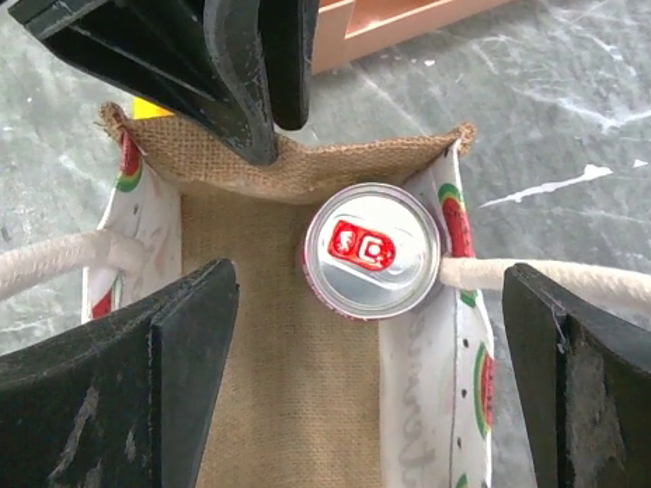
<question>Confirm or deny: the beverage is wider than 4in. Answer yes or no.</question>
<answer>No.</answer>
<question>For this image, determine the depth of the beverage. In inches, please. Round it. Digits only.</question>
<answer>8</answer>
